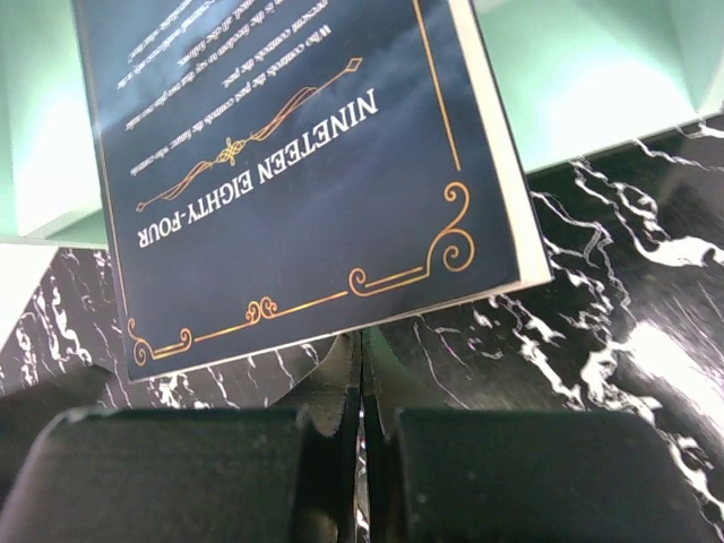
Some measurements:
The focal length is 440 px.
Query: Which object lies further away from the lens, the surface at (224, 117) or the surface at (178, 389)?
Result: The surface at (178, 389) is deeper.
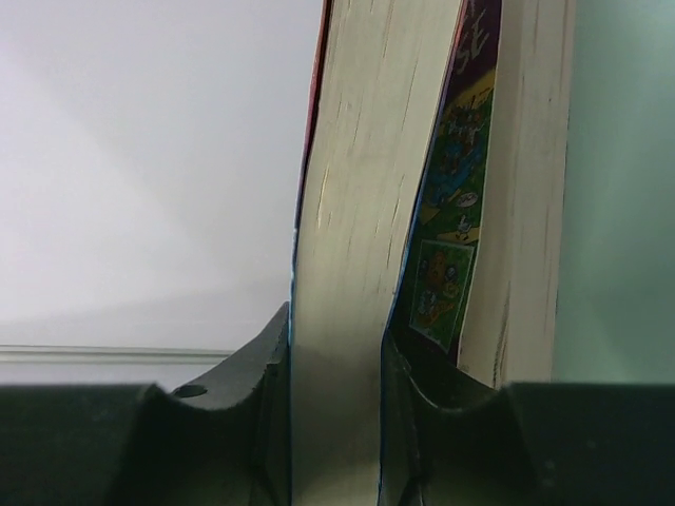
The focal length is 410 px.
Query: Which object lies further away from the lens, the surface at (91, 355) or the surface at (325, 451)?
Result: The surface at (91, 355) is deeper.
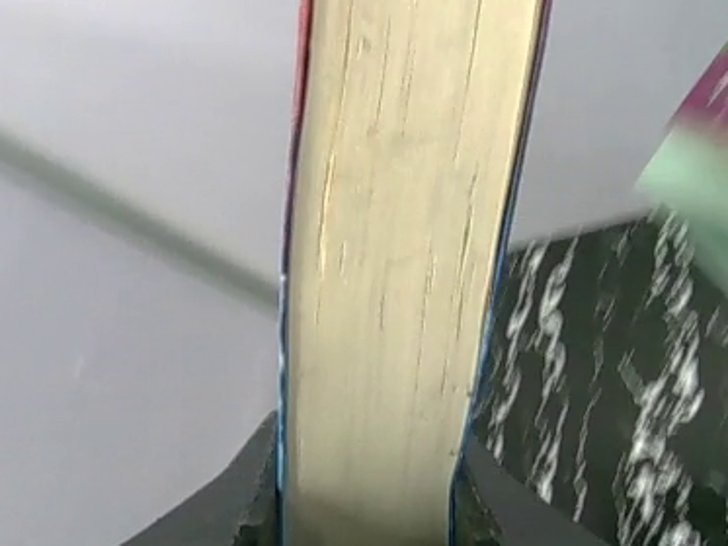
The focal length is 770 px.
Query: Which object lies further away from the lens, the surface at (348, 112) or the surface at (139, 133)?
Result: The surface at (139, 133) is deeper.
